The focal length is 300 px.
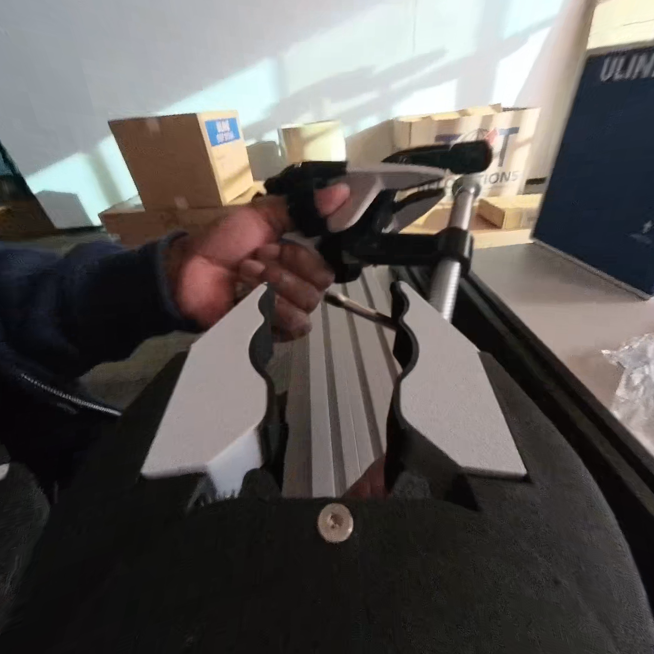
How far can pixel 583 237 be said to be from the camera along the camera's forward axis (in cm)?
44.0

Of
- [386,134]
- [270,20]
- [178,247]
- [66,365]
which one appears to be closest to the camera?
[178,247]

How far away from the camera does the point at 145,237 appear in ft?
7.026

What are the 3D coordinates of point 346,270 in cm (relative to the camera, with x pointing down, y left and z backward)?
(-4.3, -1.5, -22.5)

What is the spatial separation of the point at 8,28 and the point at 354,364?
400.5 centimetres

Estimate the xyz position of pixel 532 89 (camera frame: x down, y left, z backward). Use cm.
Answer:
(-225.9, -196.1, -272.1)

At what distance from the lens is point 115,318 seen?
0.747 ft

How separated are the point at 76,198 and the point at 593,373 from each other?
13.775 feet

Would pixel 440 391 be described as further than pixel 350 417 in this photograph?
No

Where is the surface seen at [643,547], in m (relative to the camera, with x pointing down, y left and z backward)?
(0.117, -0.169, -0.160)

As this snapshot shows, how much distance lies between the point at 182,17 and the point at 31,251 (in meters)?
3.289

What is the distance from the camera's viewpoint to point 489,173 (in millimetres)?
2491

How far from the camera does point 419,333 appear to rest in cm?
10.1

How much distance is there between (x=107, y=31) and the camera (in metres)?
2.362

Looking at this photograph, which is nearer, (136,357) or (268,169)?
(136,357)

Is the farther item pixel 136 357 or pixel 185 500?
pixel 136 357

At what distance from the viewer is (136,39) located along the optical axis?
7.847ft

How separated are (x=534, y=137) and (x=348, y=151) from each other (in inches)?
75.06

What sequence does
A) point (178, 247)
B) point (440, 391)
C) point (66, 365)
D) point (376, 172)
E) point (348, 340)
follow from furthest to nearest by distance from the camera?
point (348, 340), point (66, 365), point (178, 247), point (376, 172), point (440, 391)

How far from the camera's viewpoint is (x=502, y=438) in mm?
69

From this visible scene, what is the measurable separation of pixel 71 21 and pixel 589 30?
430.9cm

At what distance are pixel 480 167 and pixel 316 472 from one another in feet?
0.789

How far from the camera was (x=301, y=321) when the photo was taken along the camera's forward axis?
0.669 ft
